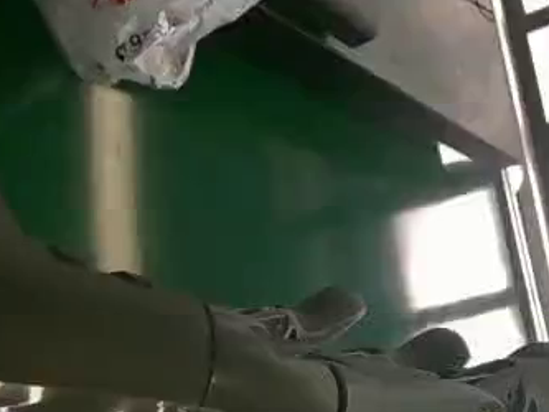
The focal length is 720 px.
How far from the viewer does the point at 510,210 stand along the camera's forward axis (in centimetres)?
90.3

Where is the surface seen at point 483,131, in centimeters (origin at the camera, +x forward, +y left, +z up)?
(79.0, -24.0, 8.6)

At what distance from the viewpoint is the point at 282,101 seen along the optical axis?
22.75 inches

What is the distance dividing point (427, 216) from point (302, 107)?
8.19 inches

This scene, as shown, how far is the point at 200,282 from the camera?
458 mm

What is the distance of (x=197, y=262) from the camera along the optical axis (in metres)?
0.461

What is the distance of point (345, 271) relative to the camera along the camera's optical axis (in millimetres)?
588

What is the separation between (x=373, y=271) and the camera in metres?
0.622

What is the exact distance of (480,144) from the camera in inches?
31.46

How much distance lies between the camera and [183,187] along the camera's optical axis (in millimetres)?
467

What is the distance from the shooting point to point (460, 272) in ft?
2.482

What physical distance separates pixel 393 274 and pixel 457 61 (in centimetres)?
27.0

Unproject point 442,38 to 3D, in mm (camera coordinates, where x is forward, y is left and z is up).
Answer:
(738, -179, 179)

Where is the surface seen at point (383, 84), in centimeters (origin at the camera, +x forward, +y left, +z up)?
(61.2, -9.5, 10.5)
